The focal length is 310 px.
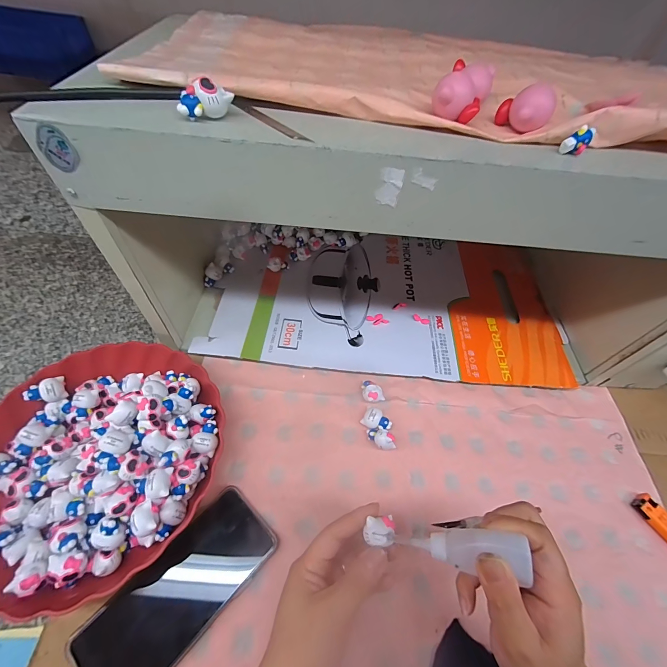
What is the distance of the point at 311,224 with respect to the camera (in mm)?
243

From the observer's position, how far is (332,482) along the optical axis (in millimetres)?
348

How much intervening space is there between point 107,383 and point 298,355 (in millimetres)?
230

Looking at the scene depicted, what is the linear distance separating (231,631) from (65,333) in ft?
1.35

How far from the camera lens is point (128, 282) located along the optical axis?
0.30 meters

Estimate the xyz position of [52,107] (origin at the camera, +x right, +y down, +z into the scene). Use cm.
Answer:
(-18.0, -14.5, 20.0)

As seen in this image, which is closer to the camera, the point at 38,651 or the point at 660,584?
the point at 38,651

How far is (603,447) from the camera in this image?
1.285ft

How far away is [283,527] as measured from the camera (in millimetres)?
319

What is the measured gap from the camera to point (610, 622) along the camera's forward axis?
0.970 feet

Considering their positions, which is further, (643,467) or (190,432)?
(643,467)

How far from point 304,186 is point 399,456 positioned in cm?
30.1

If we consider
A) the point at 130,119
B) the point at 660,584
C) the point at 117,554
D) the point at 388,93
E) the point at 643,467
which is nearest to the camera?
the point at 130,119

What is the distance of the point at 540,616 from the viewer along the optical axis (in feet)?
0.64

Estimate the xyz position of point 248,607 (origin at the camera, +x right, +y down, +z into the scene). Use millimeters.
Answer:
(-77, 247, 283)

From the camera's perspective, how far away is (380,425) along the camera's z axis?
0.37m

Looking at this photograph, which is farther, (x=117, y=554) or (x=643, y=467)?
(x=643, y=467)

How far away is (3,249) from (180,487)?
51.5cm

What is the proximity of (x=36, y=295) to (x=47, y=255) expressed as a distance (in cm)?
8.3

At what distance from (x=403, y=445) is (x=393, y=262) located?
1.006 feet

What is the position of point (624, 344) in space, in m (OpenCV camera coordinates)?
(0.354, 0.013, 0.382)

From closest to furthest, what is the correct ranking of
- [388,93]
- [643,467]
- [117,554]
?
[388,93] < [117,554] < [643,467]

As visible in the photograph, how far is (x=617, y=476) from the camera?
1.207 feet
